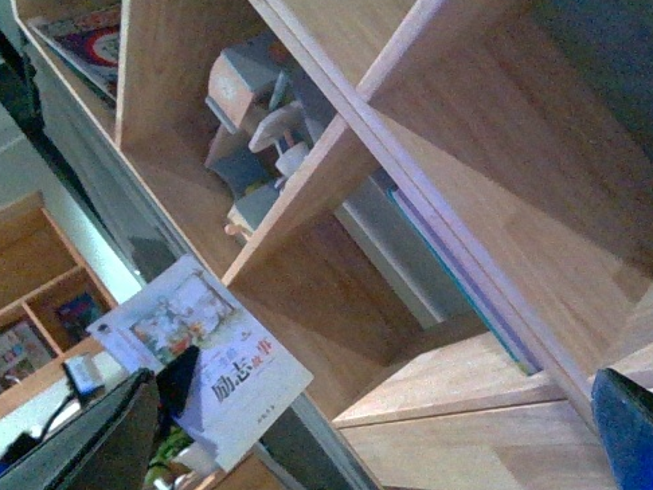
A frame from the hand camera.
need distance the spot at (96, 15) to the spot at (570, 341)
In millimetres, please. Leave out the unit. 1007
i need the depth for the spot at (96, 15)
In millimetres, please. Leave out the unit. 1030
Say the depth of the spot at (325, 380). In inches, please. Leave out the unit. 40.2
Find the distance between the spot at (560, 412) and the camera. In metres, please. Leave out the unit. 0.520
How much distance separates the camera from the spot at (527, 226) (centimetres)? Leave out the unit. 51.2
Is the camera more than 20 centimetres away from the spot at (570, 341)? Yes.
